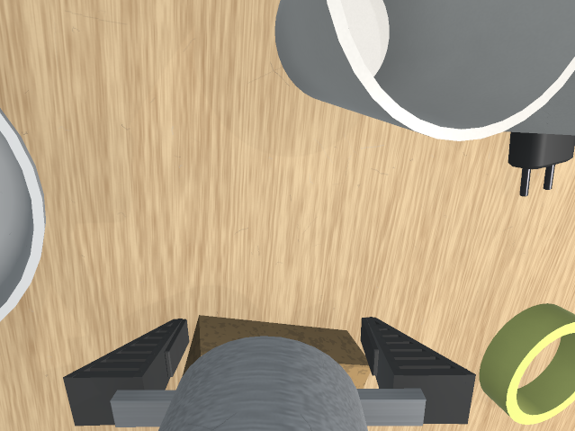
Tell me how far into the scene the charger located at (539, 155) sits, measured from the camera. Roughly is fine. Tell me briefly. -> It's 18 cm away.
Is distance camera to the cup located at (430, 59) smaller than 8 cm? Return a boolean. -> false
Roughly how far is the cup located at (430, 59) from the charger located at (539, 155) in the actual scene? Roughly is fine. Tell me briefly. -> My estimate is 10 cm.
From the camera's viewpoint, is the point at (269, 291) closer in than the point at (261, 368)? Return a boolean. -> false
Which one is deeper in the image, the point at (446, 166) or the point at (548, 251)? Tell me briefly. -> The point at (548, 251) lies farther out.
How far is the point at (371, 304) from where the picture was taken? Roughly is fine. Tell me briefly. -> Roughly 20 cm from the viewpoint.
